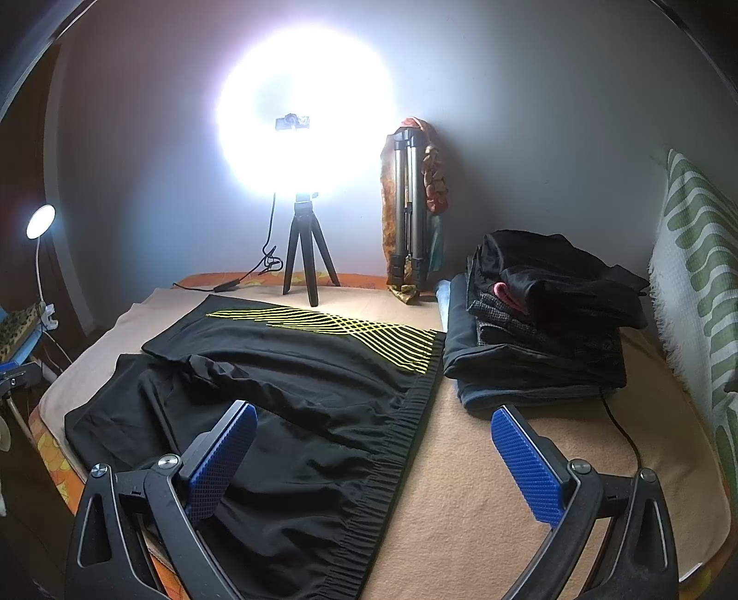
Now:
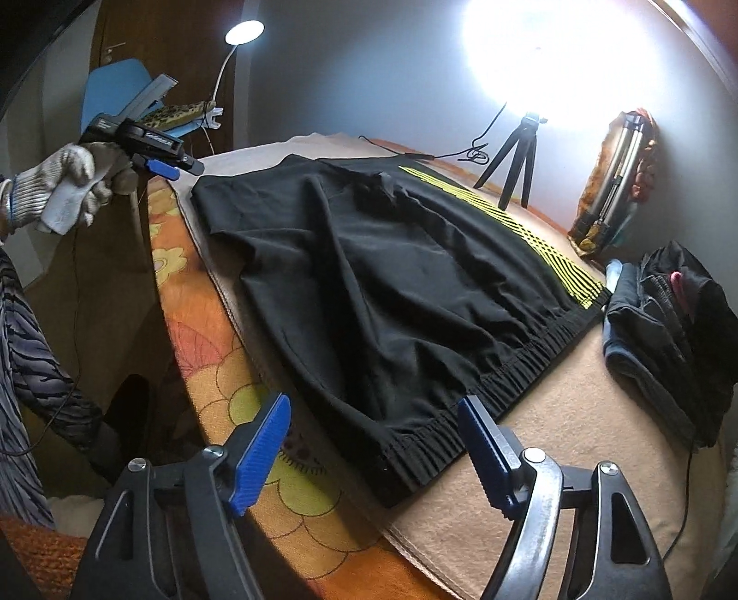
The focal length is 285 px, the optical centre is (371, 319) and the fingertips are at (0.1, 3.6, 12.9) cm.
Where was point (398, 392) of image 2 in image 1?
[294, 569]
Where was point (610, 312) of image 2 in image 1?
[447, 369]
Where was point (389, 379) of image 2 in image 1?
[282, 566]
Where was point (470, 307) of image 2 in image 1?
[312, 463]
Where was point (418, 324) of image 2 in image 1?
[280, 507]
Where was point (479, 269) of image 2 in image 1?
[305, 417]
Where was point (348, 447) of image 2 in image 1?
out of view
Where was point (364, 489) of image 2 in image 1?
out of view
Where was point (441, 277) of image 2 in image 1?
[279, 444]
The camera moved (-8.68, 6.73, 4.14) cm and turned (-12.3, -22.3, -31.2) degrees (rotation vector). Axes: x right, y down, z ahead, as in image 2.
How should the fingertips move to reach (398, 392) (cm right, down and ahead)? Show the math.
Match in image 1: (294, 569)
Lens distortion: too large to triangulate
Estimated depth: about 16.1 cm
Right of the camera = (x - centre x) * depth / focal length = (398 - 371) * 16.1 / 285 = 1.5 cm
Down from the camera = (y - centre y) * depth / focal length = (392 - 319) * 16.1 / 285 = 4.1 cm
From the fingertips = (right, down, depth) - fingertips = (1.5, 4.1, 16.1) - (0.1, 3.6, 12.9) = (1.4, 0.5, 3.2) cm
Would closing now pinch that exact spot? no
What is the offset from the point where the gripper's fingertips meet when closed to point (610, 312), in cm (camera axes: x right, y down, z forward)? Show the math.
Match in image 1: (447, 369)
Lens distortion: too large to triangulate
Estimated depth: about 21.2 cm
Right of the camera: about 24.3 cm
Down from the camera: about -0.7 cm
From the fingertips = (right, down, depth) - fingertips = (24.3, -0.7, 21.2) - (0.1, 3.6, 12.9) = (24.2, -4.3, 8.3) cm
Would closing now pinch that exact spot? no
